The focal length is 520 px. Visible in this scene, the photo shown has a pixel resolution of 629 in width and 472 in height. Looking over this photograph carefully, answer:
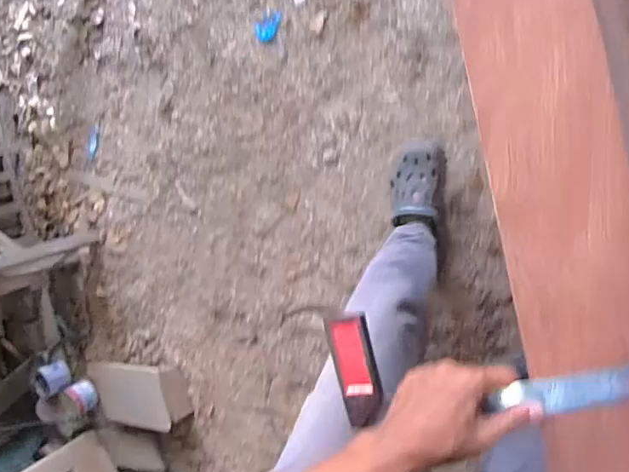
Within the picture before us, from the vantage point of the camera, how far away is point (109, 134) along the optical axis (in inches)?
64.33

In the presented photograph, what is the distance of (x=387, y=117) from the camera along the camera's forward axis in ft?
3.843

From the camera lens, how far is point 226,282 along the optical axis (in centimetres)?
148.6

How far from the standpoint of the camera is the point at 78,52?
1675 millimetres

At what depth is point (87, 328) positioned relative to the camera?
185.8 cm

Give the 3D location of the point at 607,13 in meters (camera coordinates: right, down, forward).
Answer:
(0.231, -0.181, 0.348)

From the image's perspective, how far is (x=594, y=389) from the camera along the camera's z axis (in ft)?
1.313

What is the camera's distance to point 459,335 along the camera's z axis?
3.856ft

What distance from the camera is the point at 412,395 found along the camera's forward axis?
43.7cm

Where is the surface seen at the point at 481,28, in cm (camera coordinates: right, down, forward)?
(13.5, -17.5, 40.0)

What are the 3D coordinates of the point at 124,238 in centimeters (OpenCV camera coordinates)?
(-63.3, 2.3, 164.5)

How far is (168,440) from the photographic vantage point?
5.708ft
